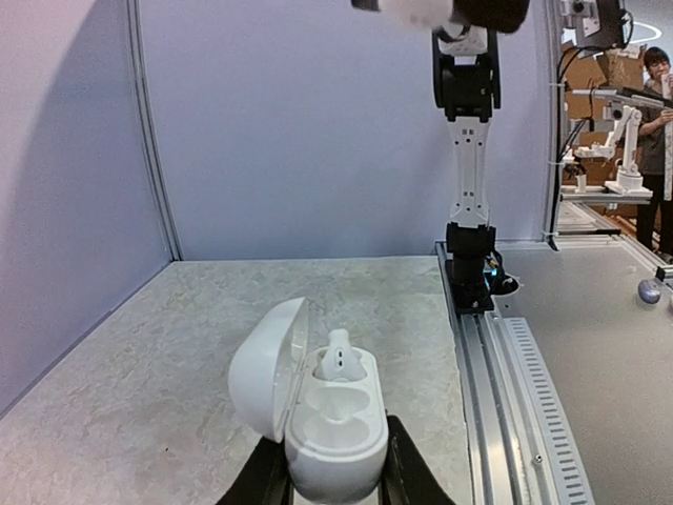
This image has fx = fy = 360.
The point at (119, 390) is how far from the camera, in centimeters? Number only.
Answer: 46.3
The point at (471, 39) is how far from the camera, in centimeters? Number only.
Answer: 36.1
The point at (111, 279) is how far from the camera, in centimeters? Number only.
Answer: 74.7
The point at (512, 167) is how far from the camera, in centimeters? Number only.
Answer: 75.0
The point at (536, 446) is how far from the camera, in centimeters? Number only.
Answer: 31.1
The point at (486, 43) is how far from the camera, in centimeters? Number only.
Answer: 37.7
